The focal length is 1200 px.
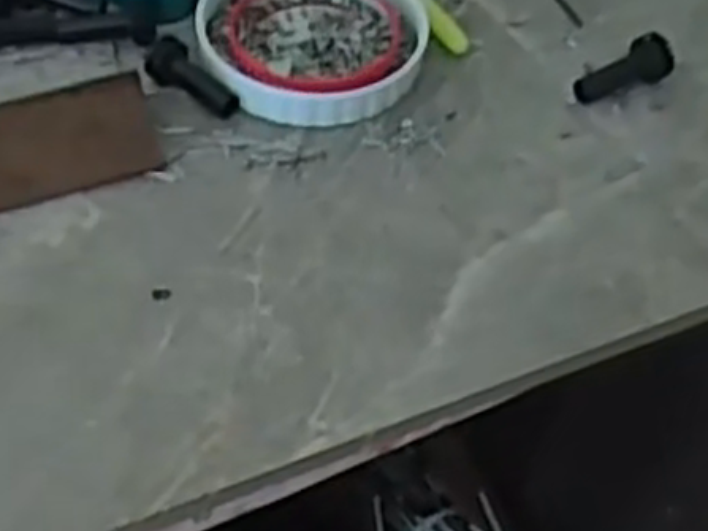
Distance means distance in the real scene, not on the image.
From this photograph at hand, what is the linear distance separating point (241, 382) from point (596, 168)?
168 millimetres

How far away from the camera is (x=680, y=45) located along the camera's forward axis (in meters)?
0.51

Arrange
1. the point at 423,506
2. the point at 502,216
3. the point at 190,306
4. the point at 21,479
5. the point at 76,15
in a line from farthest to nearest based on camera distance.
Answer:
the point at 423,506 → the point at 76,15 → the point at 502,216 → the point at 190,306 → the point at 21,479

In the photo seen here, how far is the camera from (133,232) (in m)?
0.42

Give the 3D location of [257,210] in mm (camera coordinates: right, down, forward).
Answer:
(-35, -20, 430)

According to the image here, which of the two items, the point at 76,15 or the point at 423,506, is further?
the point at 423,506

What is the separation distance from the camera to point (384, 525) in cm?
119.1

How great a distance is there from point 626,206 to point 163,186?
0.17 meters

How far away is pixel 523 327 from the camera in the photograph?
40.1 cm

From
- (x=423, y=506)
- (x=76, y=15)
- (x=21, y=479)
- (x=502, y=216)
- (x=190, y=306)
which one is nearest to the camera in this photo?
(x=21, y=479)

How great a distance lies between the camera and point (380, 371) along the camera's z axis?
0.39 metres

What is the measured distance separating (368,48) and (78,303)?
0.16m

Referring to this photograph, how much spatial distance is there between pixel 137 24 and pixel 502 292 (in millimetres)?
187

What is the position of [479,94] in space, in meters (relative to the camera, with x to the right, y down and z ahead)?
(0.049, -0.067, 0.483)

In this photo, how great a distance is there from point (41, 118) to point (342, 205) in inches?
4.40

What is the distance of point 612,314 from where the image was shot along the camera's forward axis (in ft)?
1.34

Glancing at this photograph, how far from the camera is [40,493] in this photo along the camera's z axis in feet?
1.14

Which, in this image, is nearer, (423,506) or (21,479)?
(21,479)

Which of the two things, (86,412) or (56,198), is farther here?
(56,198)

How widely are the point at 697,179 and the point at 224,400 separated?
201mm

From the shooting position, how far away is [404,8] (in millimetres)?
496

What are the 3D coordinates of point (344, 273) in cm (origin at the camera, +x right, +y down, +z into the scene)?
(-0.3, 0.3, 41.4)

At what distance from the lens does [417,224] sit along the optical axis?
43.0 centimetres
